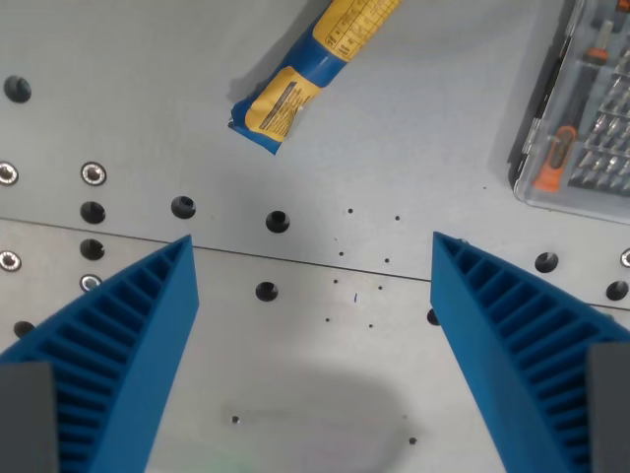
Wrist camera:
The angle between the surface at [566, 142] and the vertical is 86 deg.
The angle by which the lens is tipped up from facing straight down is 25 deg.
